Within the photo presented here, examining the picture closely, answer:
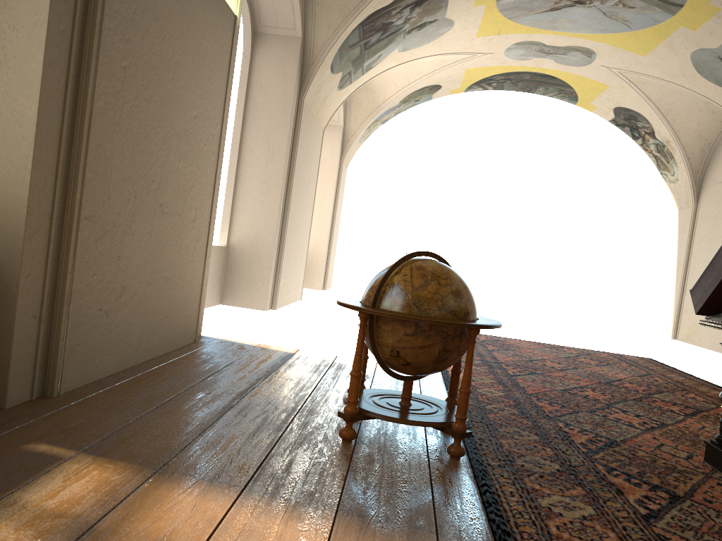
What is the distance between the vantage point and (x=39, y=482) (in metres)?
3.13

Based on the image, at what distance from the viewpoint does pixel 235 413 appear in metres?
4.84

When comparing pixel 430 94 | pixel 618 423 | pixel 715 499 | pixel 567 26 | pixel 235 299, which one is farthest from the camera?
pixel 430 94

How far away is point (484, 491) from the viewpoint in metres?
3.79

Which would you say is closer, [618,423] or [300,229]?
[618,423]

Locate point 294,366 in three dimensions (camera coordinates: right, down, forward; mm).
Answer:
(-744, 936, 6984)

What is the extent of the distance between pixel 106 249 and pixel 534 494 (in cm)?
374

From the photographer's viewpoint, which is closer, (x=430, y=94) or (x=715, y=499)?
(x=715, y=499)

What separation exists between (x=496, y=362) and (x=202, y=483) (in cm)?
654

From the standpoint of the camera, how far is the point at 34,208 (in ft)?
13.8

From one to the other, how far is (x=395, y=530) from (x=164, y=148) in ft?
14.2

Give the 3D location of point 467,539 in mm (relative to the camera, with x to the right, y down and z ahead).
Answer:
(534, 1295, 3147)

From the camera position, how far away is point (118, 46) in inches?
191

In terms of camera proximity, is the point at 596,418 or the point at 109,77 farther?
the point at 596,418

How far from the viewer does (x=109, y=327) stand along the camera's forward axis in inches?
211

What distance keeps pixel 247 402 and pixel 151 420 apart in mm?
981

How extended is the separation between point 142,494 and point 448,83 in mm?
18596

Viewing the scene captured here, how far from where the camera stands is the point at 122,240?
5.36m

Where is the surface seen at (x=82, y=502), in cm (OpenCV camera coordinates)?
(-133, 105, 298)

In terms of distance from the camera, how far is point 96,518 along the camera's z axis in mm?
2840

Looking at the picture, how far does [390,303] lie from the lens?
4.47 meters

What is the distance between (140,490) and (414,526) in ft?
4.65

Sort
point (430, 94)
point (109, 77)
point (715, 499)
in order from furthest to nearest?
1. point (430, 94)
2. point (109, 77)
3. point (715, 499)
